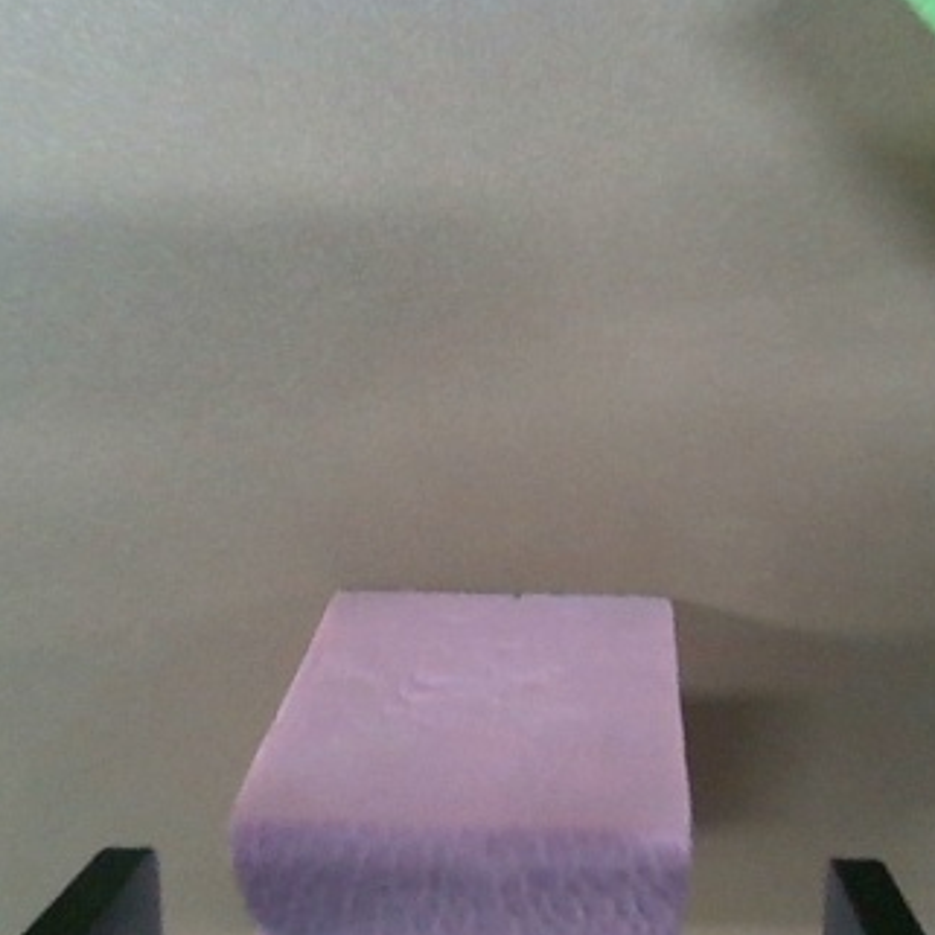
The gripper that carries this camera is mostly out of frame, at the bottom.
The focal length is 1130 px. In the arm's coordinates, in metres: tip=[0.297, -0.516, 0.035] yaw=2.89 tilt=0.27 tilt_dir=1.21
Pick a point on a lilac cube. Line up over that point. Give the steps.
Lilac cube: at (470, 930)
Where the gripper would land: (494, 917)
Offset right in the image ≈ -0.001 m
Offset up in the image ≈ 0.015 m
Image right, in the arm's axes = (cos(yaw), sin(yaw)) = (cos(2.89), sin(2.89)) = (-0.969, 0.249)
Image up, in the arm's axes = (-sin(yaw), cos(yaw)) = (-0.249, -0.969)
Move = offset right × image right + offset up × image up = -0.001 × (-0.969, 0.249) + 0.015 × (-0.249, -0.969) = (-0.003, -0.015) m
Target = tip + move = (0.297, -0.516) + (-0.003, -0.015) = (0.294, -0.531) m
Distance to move = √((-0.003)² + (-0.015)²) = 0.015 m
Lined up already (within 0.02 m)? 0.015 < 0.02, so yes
